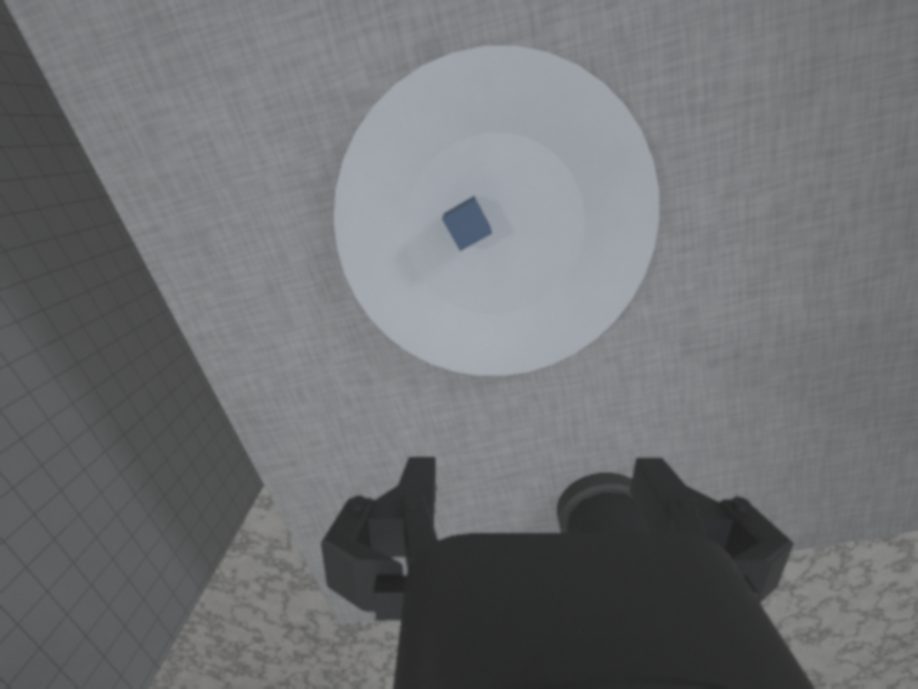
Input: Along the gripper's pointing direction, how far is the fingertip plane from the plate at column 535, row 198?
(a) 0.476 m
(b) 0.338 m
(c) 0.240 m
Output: c
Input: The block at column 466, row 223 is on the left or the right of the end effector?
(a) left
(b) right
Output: a
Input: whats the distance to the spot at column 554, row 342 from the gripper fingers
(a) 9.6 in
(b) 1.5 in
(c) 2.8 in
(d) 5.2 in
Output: a
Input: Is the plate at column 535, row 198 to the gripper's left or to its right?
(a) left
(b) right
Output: b
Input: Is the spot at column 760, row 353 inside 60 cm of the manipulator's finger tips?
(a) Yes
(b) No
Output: a
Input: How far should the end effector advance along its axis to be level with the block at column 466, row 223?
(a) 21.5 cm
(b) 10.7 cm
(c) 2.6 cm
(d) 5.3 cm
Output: a
